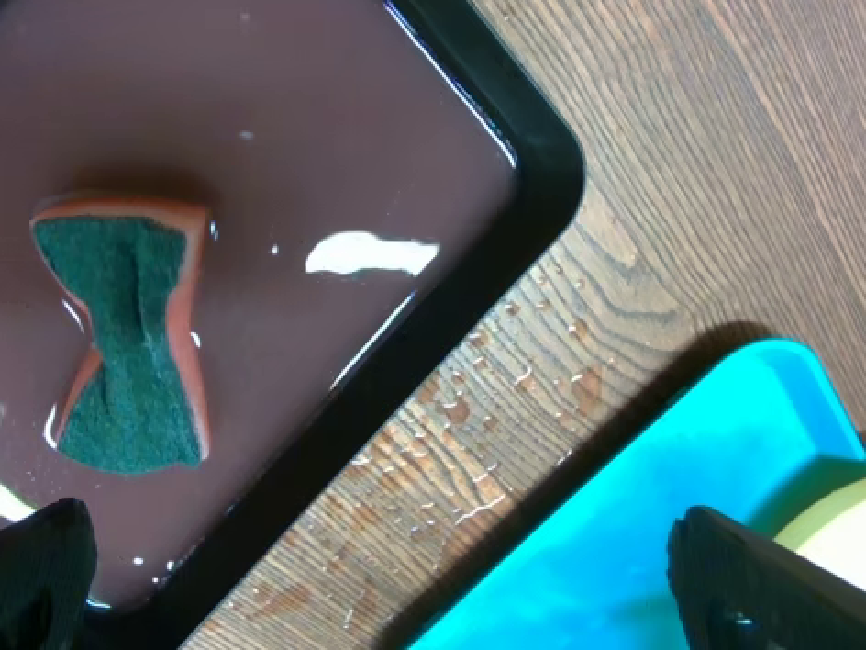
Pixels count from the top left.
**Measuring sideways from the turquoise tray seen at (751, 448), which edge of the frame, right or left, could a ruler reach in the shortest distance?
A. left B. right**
B. right

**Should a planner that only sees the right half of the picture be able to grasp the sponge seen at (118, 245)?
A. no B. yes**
A. no

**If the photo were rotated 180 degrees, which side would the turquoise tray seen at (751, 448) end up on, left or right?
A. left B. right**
A. left

